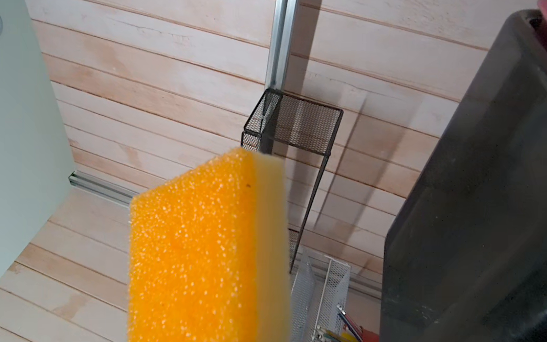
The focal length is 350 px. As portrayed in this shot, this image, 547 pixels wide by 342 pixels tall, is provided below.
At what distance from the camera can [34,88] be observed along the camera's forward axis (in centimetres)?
84.8

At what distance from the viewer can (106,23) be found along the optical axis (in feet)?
2.265

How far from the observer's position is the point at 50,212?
0.942m

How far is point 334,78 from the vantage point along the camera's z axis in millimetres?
619

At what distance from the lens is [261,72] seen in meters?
0.648

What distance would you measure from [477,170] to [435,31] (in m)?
0.384

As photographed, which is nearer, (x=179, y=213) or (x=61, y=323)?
(x=179, y=213)

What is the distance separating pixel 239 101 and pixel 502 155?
0.556 metres

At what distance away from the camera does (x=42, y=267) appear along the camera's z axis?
33.00 inches

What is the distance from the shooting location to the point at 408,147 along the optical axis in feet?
2.133

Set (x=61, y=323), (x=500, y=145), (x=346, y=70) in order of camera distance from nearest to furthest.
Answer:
(x=500, y=145) < (x=346, y=70) < (x=61, y=323)

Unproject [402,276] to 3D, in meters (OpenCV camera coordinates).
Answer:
(0.094, 0.074, 0.270)

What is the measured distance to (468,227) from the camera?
7.81 inches

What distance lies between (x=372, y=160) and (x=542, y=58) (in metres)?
0.512

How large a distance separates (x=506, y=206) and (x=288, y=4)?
43.4 centimetres

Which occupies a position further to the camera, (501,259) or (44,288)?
(44,288)

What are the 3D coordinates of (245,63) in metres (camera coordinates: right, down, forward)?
(-0.055, -0.181, 0.646)

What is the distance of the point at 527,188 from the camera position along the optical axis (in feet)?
0.519

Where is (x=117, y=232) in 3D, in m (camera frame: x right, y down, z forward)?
(-0.437, 0.160, 0.922)

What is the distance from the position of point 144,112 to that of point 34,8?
0.984 feet

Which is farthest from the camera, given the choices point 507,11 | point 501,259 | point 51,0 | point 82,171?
point 82,171

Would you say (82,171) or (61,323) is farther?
(82,171)
